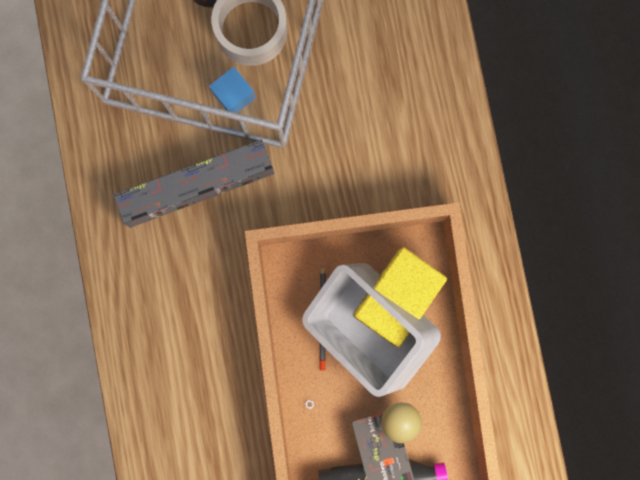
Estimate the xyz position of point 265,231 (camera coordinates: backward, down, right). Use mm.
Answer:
(-1215, -10, -65)

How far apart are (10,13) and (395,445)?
1.375m

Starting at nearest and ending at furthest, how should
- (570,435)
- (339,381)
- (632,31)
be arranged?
(632,31) < (339,381) < (570,435)

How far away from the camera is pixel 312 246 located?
4.217 feet

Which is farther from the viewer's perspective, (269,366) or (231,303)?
(231,303)

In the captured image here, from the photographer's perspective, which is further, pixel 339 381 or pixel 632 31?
pixel 339 381

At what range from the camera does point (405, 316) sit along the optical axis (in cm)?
117.1

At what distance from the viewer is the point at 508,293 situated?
1283 millimetres

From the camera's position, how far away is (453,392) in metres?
1.269

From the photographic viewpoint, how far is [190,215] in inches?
50.86

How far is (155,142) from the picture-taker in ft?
4.266

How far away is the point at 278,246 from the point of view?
1285mm

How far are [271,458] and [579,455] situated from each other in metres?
0.706

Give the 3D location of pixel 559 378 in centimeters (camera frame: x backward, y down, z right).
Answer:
(-178.5, 24.4, 42.2)

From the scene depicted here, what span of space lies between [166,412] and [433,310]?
0.359m

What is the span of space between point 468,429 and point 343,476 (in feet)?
0.564

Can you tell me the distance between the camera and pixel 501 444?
1.266 metres
